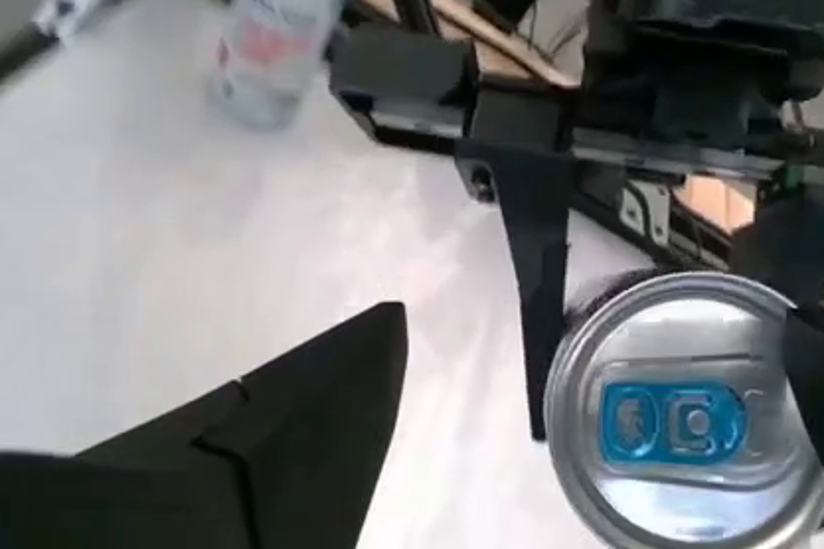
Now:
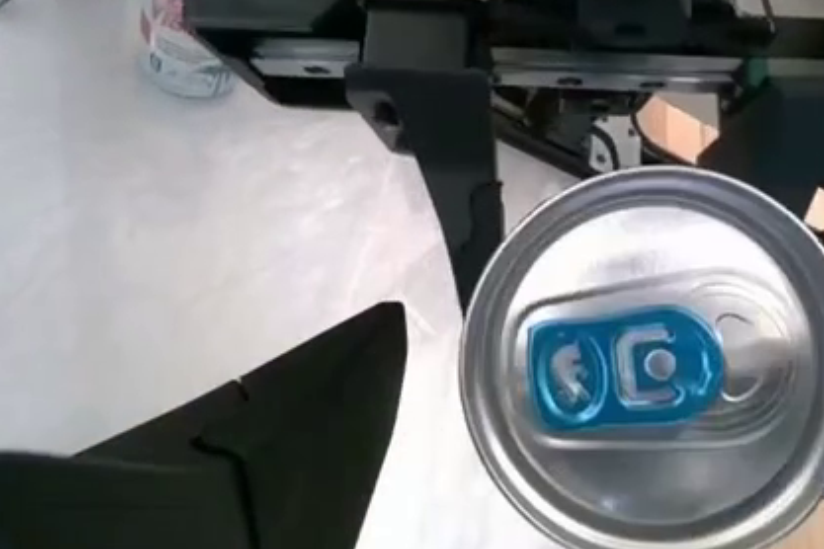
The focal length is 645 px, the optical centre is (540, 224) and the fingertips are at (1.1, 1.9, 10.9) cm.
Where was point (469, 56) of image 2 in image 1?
[558, 137]
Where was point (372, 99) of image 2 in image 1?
[474, 165]
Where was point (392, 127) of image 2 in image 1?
[484, 186]
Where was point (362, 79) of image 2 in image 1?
[471, 150]
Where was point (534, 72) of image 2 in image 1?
[603, 150]
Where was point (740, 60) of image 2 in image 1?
[780, 162]
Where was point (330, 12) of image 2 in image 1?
[451, 91]
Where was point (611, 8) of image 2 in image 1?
[682, 118]
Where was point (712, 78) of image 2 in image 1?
[755, 175]
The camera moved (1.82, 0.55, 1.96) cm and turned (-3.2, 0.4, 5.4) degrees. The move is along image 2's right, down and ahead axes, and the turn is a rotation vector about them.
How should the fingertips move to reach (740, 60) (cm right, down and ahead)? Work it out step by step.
In image 1: (780, 162)
Lens distortion: small
Without the rotation = (780, 162) rotated by (3.2, -0.4, -5.4) degrees = (768, 103)
Shift in y = 103 - 60 = 43 px
Pixels from centre = 103 - 224 = -121 px
Depth = (focal length × move down - pixels from centre × move ahead) / shift = (645 × 0.55 - (-121) × 1.96) / 43 = (354.75 - (-237.16)) / 43 = 591.91 / 43 = 13.8 cm
Right of the camera = (x - centre x) × depth / focal length = (740 - 540) × 13.8 / 645 = 4.3 cm
Down from the camera = (y - centre y) × depth / focal length = (60 - 224) × 13.8 / 645 = -3.5 cm
Offset = (right, down, depth) - fingertips = (4.3, -3.5, 13.8) - (1.1, 1.9, 10.9) = (3.2, -5.4, 2.9) cm
Is that point where the fingertips would close? no
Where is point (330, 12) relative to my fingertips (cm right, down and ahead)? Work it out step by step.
In image 1: (451, 91)
Lens distortion: small
Without the rotation = (451, 91) rotated by (3.2, -0.4, -5.4) degrees = (431, 62)
Shift in x = 431 - 330 = 101 px
Pixels from centre = 431 - 540 = -109 px
Depth = (focal length × move right - pixels from centre × move ahead) / shift = (645 × 1.82 - (-109) × 1.96) / 101 = (1173.9 - (-213.64)) / 101 = 1387.54 / 101 = 13.7 cm
Right of the camera = (x - centre x) × depth / focal length = (330 - 540) × 13.7 / 645 = -4.5 cm
Down from the camera = (y - centre y) × depth / focal length = (12 - 224) × 13.7 / 645 = -4.5 cm
Offset = (right, down, depth) - fingertips = (-4.5, -4.5, 13.7) - (1.1, 1.9, 10.9) = (-5.6, -6.4, 2.8) cm
Is that point where the fingertips would close? no
